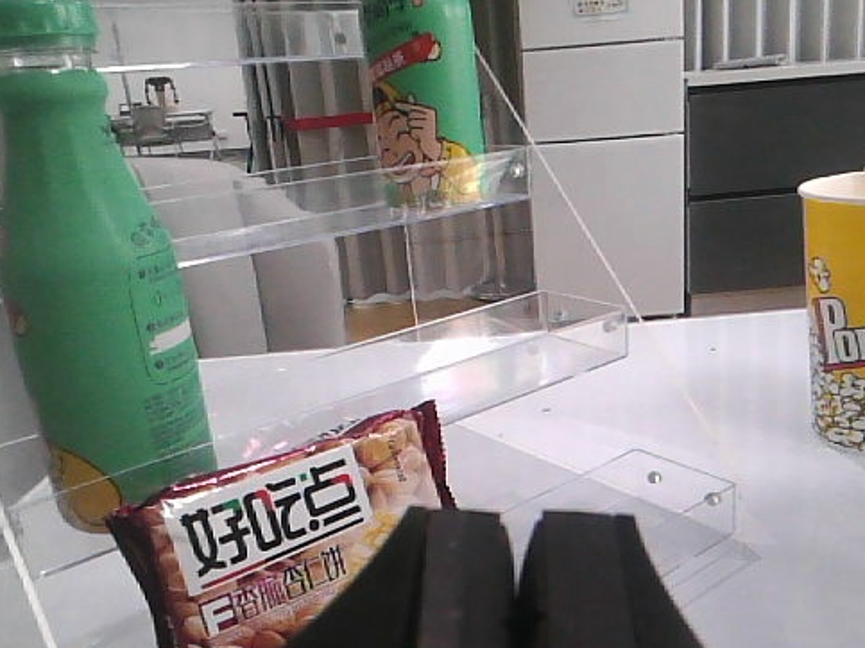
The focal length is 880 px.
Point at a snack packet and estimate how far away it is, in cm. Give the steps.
Pixel: (239, 552)
Opposite edges: (148, 606), (449, 496)
Apparent span = √((449 − 148)² + (606 − 496)²) = 320 px
True span ≈ 13.1 cm
Depth = focal length × true span ÷ apparent span = 880 × 13.1 ÷ 320 = 36.0 cm
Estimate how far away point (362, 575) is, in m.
0.095
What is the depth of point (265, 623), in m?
0.343
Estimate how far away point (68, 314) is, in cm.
33.1
